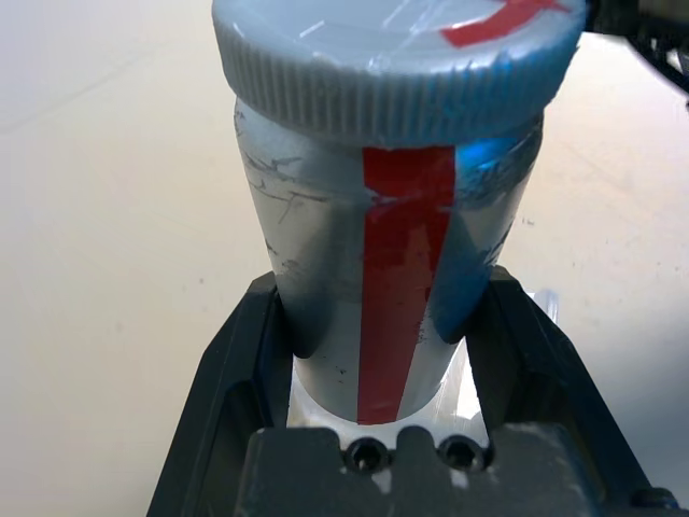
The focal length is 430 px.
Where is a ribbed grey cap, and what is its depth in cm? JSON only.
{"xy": [397, 53], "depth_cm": 5.4}
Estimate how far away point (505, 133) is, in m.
0.063
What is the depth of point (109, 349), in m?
0.212
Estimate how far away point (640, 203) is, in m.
0.322
